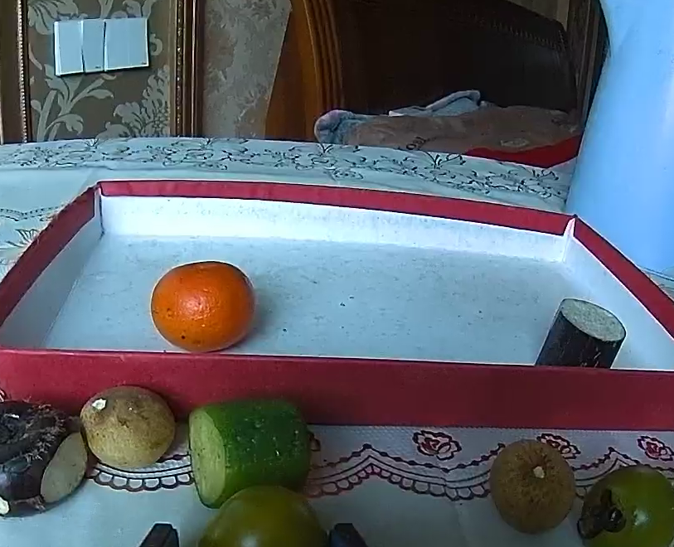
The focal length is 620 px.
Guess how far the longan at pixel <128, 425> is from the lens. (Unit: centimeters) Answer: 18.2 centimeters.
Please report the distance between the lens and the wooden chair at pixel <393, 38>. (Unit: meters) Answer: 1.459 meters.
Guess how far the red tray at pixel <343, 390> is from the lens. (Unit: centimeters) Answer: 21.7 centimeters.
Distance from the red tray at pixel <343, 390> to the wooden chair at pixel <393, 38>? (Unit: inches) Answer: 55.1 inches.
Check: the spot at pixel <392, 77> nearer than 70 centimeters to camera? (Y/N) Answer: N.
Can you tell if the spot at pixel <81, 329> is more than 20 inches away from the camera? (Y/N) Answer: N.
